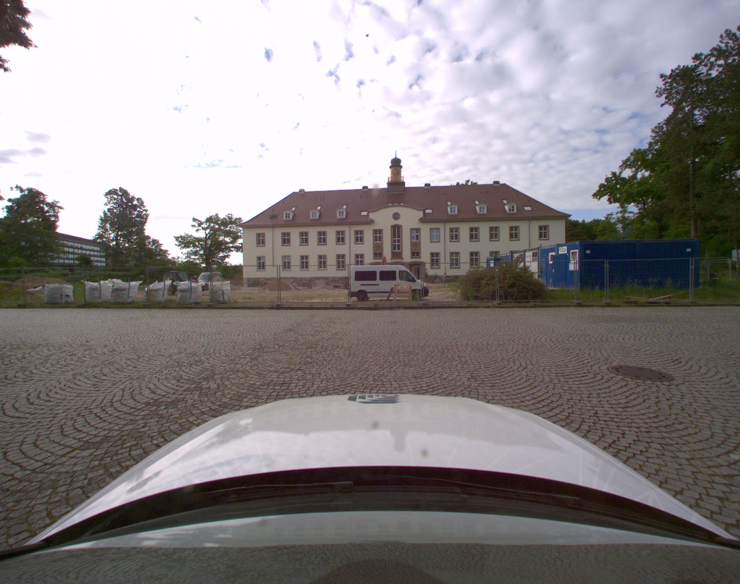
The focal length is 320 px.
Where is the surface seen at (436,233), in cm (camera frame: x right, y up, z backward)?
(1027, 898, -4822)

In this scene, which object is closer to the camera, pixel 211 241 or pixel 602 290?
pixel 602 290

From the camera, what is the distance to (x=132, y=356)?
6.41m

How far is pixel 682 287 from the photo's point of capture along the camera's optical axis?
663 inches

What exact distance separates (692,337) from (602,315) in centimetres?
363

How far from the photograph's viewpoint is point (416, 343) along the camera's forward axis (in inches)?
279

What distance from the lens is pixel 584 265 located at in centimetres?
1720

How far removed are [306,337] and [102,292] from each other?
1665 centimetres

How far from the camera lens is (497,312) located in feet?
39.1

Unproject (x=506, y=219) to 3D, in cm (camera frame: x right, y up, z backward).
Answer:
(2038, 1080, -4687)

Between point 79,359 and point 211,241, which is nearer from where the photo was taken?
point 79,359

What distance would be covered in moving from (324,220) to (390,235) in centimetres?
1082

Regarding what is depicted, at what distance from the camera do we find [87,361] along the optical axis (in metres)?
6.06

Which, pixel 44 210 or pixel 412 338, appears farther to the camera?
pixel 44 210

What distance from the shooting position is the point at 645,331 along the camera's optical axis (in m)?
7.96

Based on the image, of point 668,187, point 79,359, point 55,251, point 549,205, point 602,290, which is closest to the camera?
point 79,359

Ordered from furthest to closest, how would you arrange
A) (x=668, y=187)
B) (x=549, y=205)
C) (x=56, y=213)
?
(x=56, y=213) > (x=549, y=205) > (x=668, y=187)

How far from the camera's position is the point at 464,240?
47.8 meters

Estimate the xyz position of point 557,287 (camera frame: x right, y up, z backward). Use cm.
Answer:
(1005, 26, -1699)

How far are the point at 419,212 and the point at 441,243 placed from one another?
5.66 m

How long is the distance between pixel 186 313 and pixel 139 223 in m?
78.8

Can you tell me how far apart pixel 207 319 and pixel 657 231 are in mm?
73469

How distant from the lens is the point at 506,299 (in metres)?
15.6
